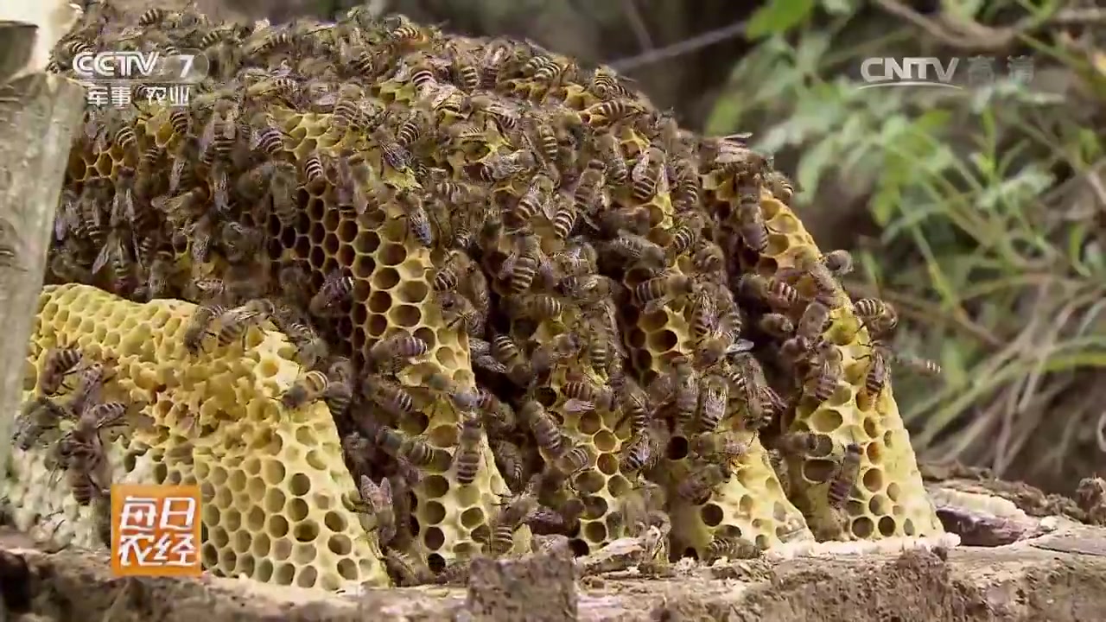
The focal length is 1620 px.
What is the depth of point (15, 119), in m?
0.247
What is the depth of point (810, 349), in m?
0.344
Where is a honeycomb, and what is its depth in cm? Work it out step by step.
Location: (844, 415)
Opposite edges: (765, 189), (887, 535)
Size in the image = √((887 − 765)² + (535 − 189)²) = 367 px
True size ≈ 7.8 cm
Depth = focal length × true size ÷ size in the image = 1620 × 7.8 ÷ 367 = 34.4 cm
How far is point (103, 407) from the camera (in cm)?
29.3
